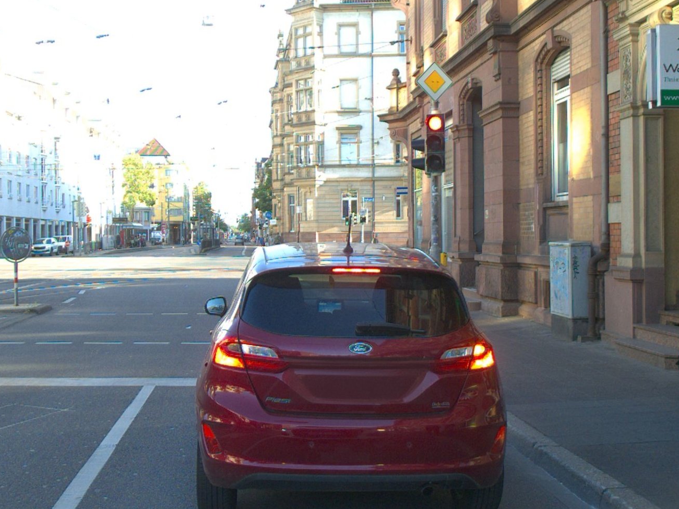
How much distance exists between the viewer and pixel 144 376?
915cm

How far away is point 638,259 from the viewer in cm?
1031

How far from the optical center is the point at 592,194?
463 inches

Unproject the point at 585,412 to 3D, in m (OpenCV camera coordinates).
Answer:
(2.03, 1.24, 7.06)

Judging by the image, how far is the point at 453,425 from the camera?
13.6 feet

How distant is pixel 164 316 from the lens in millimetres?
15797

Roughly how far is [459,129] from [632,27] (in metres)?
7.34

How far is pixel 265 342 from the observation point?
4.19m

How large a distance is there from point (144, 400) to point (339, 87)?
56.4 metres

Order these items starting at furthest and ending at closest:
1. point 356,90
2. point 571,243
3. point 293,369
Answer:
1. point 356,90
2. point 571,243
3. point 293,369

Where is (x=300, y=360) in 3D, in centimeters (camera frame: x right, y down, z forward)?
(-19, 49, 411)

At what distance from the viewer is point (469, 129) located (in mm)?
17376

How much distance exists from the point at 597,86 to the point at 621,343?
3.45 metres

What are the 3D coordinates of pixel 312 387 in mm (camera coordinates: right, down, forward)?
(-128, 606, 4048)

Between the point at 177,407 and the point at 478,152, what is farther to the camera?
the point at 478,152

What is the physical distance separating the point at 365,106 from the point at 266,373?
5951 cm

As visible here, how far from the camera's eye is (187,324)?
14.5 meters

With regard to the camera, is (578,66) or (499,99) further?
(499,99)

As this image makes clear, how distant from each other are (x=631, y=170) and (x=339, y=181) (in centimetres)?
5261

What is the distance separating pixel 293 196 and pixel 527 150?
55.3 meters

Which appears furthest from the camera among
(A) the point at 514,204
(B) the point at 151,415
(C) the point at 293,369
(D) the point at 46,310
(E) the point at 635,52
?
(D) the point at 46,310

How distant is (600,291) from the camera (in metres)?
11.4
